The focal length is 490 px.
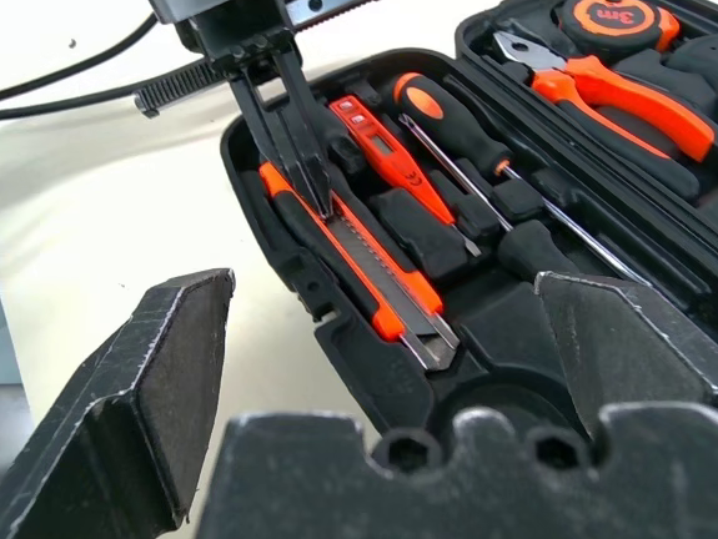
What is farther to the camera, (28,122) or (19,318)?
(28,122)

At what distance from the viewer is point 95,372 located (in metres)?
0.061

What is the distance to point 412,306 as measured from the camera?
0.643 ft

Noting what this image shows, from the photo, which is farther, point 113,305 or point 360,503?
point 113,305

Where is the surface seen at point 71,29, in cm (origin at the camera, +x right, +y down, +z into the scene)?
(-22.6, -19.0, 38.5)

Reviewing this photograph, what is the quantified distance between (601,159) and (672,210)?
38mm

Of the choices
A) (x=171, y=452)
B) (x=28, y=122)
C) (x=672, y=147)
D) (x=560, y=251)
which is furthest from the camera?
(x=28, y=122)

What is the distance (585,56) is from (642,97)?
0.053 m

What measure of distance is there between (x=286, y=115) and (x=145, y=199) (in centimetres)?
10.7

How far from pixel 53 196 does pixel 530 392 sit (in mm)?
272

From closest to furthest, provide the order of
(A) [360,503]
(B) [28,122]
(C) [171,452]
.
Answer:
(A) [360,503] → (C) [171,452] → (B) [28,122]

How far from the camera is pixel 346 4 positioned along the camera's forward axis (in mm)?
203

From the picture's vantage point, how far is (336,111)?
0.877 feet

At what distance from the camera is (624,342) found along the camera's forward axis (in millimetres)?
74

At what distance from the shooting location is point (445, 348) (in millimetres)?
187

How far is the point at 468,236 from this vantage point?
214 millimetres

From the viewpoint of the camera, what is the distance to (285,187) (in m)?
0.236

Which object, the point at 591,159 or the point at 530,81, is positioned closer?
the point at 591,159

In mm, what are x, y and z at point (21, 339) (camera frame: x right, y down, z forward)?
(-157, 33, 226)

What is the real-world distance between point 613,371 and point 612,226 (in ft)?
0.502

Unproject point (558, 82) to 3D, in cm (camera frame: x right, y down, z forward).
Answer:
(10.3, -9.6, 25.4)

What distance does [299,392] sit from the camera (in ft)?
0.657

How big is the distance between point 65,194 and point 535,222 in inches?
9.99
